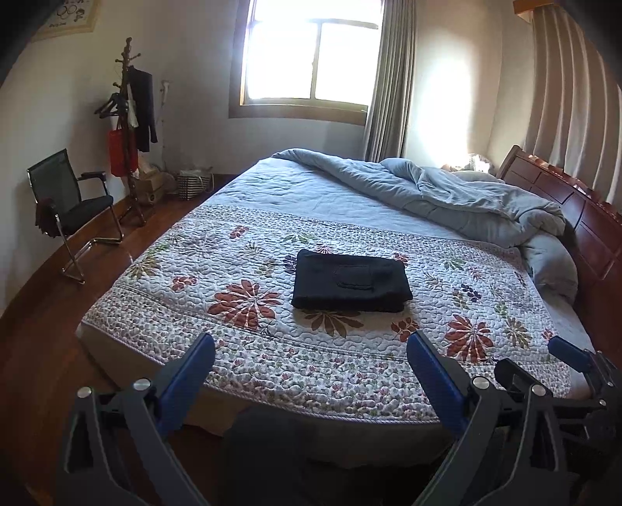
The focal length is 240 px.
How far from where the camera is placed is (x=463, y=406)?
6.4 centimetres

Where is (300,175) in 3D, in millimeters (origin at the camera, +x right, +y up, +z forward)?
(-67, 579, 1483)

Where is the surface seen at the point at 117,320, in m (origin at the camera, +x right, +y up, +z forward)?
(-0.504, -0.145, 0.457)

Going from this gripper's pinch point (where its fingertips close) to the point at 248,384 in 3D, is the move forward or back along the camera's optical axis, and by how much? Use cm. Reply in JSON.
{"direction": "forward", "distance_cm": 28.0}

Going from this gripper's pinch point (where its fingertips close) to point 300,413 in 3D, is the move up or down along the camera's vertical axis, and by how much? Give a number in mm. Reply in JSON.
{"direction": "down", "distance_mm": 245}

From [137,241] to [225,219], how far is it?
49.59 inches

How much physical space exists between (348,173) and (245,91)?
1604 mm

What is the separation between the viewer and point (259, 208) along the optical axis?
1072 mm

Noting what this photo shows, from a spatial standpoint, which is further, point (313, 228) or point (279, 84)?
point (279, 84)

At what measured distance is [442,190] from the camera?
3.706ft

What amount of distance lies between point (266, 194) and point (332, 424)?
110.2cm

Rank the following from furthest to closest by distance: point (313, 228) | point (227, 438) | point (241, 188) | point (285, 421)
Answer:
point (241, 188) > point (313, 228) > point (285, 421) > point (227, 438)

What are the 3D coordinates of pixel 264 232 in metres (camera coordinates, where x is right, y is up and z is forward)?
(-0.173, 0.119, 0.872)

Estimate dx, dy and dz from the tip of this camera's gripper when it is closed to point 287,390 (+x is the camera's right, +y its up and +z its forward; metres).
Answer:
(-0.045, -0.206, 0.280)

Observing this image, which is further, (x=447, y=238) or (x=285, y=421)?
(x=447, y=238)

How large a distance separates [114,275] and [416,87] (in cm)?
289.1

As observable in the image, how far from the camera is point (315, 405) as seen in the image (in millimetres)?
397

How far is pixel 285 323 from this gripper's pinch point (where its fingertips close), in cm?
43.1

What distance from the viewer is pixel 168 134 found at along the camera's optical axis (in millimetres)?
2119

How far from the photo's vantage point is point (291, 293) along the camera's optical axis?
630 millimetres

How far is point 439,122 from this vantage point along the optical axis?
1729 millimetres

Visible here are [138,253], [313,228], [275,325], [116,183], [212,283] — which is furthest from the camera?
[116,183]

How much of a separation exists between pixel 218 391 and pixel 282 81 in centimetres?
256.5

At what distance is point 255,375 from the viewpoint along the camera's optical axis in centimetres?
42.8

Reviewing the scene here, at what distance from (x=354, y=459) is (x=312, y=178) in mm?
1468

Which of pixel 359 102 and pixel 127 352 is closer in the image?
pixel 127 352

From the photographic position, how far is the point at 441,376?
0.271 feet
